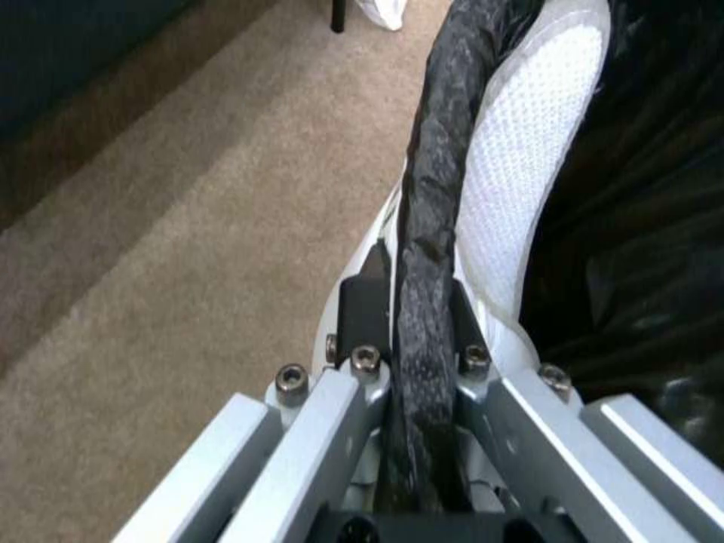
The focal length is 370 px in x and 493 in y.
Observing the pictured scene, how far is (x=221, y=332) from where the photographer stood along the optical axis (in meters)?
0.44

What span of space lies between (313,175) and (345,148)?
0.219ft

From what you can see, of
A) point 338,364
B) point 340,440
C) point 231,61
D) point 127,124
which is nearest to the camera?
point 340,440

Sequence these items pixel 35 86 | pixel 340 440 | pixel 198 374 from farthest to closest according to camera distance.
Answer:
1. pixel 198 374
2. pixel 35 86
3. pixel 340 440

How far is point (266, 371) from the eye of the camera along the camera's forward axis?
42.9cm

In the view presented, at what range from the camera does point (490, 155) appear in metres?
0.15

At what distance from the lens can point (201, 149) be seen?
531 mm

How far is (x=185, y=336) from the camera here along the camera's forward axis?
0.43m

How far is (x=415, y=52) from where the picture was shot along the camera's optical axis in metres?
0.70

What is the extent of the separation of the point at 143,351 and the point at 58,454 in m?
0.10

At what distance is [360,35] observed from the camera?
2.269ft

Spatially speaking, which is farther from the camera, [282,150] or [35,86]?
[282,150]

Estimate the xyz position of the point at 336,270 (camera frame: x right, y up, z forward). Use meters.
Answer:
(-0.033, 0.001, 0.495)

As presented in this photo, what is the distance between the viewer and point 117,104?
53.8 cm

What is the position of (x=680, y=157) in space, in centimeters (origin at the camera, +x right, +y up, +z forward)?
(16.4, 4.4, 18.7)

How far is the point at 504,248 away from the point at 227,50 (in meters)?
0.60

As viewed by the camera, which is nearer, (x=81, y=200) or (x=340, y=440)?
(x=340, y=440)

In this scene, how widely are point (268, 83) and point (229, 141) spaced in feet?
0.37

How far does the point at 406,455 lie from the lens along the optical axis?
9.0cm

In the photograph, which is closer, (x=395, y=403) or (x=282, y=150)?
(x=395, y=403)

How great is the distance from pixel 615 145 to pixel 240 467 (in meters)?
0.22

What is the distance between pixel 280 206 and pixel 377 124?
204mm

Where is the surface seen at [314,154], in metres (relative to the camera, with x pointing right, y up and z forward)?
(-0.071, 0.133, 0.563)
